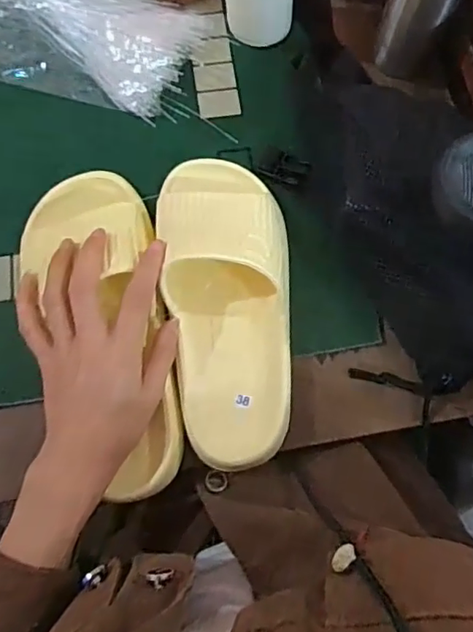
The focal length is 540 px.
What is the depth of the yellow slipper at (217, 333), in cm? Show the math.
Edges: (217, 158), (238, 470)
Real size parallel to the image plane ≈ 24.5 cm
Size in pixels = sqrt((238 - 217)^2 + (470 - 158)^2) = 313 px
Distance = focal length * real size / size in pixels = 540 * 24.5 / 313 = 42.3 cm
